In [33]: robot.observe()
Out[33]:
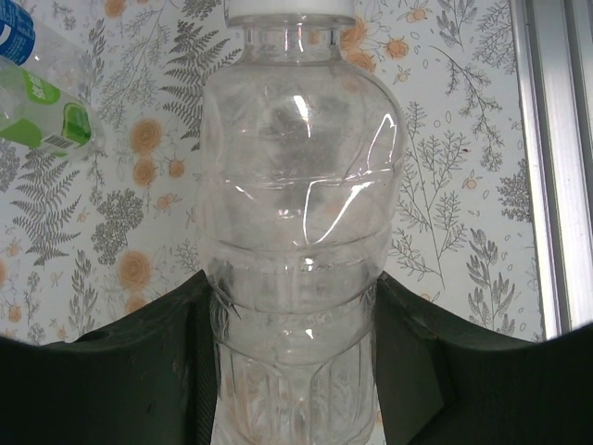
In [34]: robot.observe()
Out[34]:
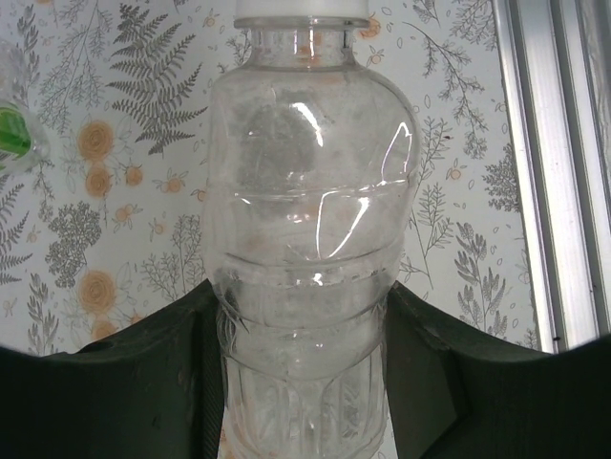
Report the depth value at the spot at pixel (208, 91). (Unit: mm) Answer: 344
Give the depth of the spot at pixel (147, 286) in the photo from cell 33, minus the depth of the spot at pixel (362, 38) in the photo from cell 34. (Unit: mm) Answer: 57
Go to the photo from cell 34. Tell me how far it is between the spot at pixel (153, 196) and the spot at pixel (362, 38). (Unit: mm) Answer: 235
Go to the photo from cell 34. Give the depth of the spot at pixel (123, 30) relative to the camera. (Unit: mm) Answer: 365
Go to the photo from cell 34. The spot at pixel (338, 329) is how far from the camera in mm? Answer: 93
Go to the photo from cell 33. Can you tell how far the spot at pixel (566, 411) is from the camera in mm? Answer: 37
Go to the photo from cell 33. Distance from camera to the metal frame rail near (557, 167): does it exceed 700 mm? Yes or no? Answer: No.
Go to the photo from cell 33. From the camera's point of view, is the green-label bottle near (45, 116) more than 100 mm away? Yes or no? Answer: Yes.
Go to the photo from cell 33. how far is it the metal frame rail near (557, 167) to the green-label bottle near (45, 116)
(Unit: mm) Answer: 459
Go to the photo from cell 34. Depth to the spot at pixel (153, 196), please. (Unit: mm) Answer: 349
